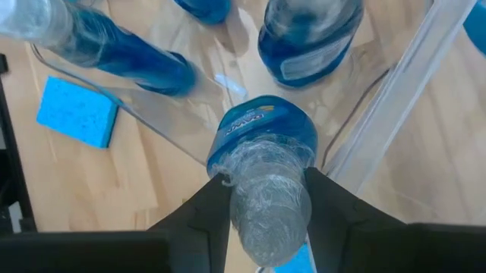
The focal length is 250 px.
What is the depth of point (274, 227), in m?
0.08
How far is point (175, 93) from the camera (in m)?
0.27
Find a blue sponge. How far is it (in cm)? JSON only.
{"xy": [77, 111], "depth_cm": 30.1}
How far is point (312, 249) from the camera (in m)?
0.08
